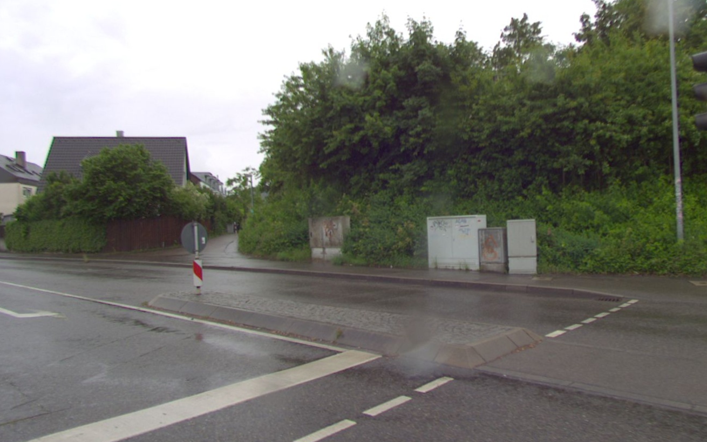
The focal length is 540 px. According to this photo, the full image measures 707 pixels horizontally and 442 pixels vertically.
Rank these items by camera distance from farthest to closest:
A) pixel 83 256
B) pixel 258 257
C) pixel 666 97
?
pixel 83 256, pixel 258 257, pixel 666 97

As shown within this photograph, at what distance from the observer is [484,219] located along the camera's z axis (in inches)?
605

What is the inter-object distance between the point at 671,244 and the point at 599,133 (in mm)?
3879

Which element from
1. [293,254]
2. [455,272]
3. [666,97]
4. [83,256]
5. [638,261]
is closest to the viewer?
[638,261]

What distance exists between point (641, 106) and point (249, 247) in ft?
54.1

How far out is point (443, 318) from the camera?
15.7 metres

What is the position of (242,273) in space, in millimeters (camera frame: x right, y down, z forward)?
(-3550, 1651, 17807)

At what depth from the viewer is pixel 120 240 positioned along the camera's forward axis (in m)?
29.0

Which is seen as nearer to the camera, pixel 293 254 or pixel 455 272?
pixel 455 272

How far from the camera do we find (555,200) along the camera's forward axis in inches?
665

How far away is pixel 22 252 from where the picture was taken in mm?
34997

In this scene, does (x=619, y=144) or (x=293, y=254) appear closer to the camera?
(x=619, y=144)

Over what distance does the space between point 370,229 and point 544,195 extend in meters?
5.97

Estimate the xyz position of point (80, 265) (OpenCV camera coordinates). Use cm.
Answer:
(-1211, 193, 2529)

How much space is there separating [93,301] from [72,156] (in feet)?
129

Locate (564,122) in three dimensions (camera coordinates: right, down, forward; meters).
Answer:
(6.72, -3.06, 16.61)

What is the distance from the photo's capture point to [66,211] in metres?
29.1

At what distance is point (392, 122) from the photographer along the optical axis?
65.7ft

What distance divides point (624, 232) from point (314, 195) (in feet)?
40.1

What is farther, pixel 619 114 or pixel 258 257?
pixel 258 257

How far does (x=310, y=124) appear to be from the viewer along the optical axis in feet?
71.2

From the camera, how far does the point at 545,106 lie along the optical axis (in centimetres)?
1669

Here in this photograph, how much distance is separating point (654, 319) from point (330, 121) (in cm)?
1435
